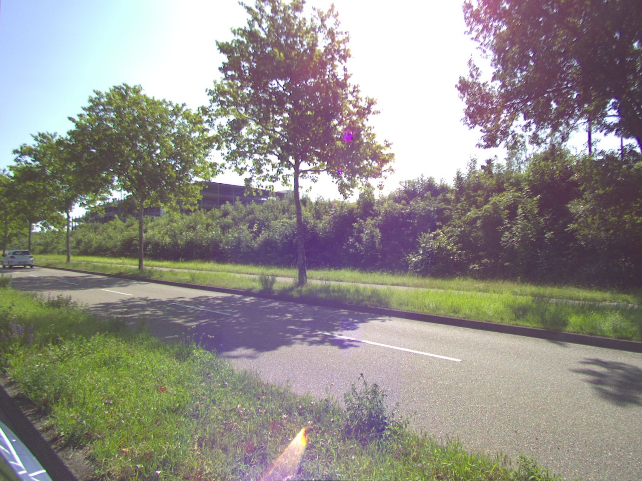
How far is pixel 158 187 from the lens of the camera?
22.5 m

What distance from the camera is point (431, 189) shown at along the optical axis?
30094 millimetres

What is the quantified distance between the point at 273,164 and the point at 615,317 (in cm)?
1396

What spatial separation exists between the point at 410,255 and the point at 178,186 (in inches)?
621

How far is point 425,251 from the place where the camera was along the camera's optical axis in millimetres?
24789

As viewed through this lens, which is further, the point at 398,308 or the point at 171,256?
the point at 171,256

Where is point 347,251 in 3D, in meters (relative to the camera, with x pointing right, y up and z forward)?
(1.87, -0.81, 28.64)

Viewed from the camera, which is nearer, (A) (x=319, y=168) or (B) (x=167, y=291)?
(B) (x=167, y=291)

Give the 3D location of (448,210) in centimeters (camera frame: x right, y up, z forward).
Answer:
(908, 205, 2839)

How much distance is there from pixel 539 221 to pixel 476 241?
3.50 metres

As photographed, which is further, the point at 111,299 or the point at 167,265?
the point at 167,265

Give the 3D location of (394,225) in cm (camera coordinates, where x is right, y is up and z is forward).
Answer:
(509, 100, 2772)

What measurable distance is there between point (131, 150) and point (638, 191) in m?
28.3

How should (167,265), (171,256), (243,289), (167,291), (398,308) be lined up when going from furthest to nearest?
(171,256)
(167,265)
(167,291)
(243,289)
(398,308)

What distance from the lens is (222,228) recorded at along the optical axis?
4431cm

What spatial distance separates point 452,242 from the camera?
23416mm

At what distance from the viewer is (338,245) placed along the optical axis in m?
29.4

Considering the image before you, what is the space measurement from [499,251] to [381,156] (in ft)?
36.3

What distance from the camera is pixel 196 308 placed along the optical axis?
1126cm

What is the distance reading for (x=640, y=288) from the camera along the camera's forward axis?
52.4ft

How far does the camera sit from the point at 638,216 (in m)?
18.4

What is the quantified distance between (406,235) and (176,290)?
51.4 ft

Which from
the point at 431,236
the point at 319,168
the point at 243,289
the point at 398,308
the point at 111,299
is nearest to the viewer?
the point at 398,308
